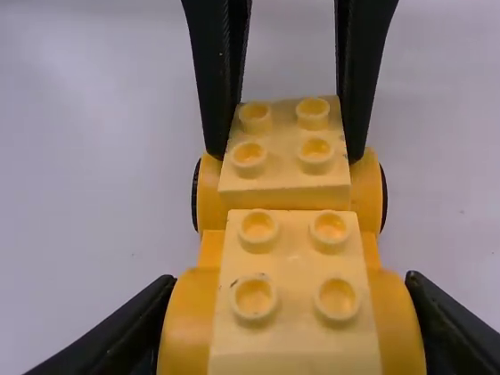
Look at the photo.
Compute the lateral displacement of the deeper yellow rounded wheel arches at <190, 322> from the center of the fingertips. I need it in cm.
About 2 cm left.
